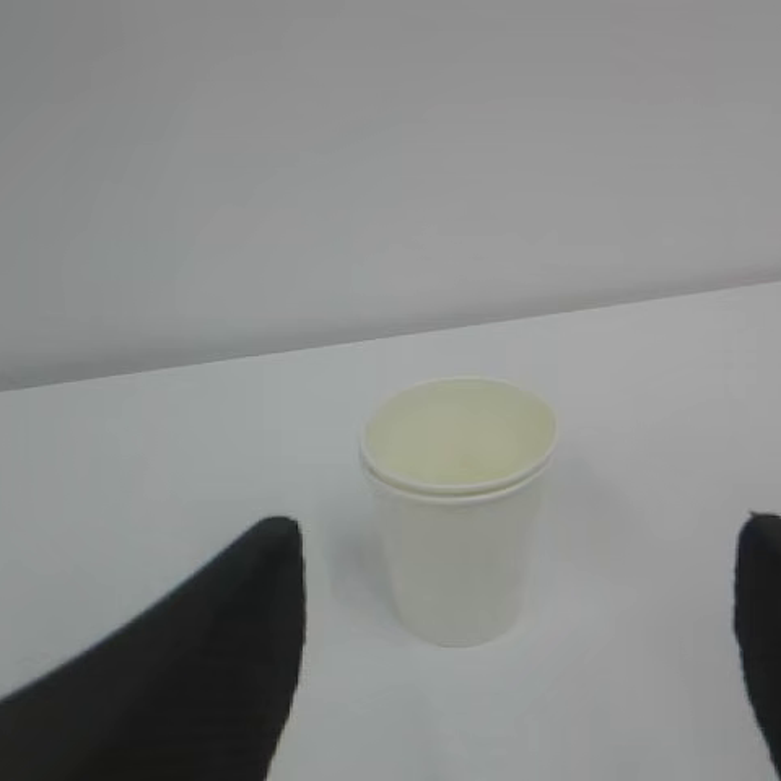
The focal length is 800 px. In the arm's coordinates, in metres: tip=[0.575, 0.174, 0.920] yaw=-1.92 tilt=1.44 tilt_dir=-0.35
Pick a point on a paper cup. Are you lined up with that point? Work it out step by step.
Paper cup: pixel (459, 521)
Going straight down, the gripper lands: below the picture
Offset right in the picture ≈ -0.013 m
Offset up in the picture ≈ 0.121 m
Picture right, in the arm's axes = (cos(yaw), sin(yaw)) = (cos(-1.92), sin(-1.92)) = (-0.342, -0.940)
Picture up, in the arm's axes = (-sin(yaw), cos(yaw)) = (0.940, -0.342)
Move = offset right × picture right + offset up × picture up = -0.013 × (-0.342, -0.940) + 0.121 × (0.940, -0.342) = (0.118, -0.029) m
Goal = tip + move = (0.575, 0.174) + (0.118, -0.029) = (0.693, 0.145) m
Length of the move = √(0.118² + (-0.029)²) = 0.122 m
Lined up (within 0.02 m)? 0.122 ≥ 0.02, so no
